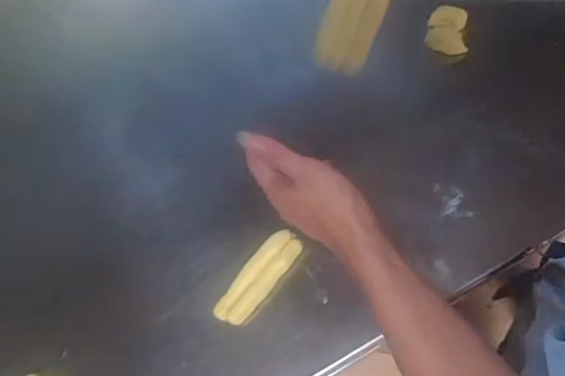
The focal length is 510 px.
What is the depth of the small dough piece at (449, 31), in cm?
65.9
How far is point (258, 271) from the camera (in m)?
0.519
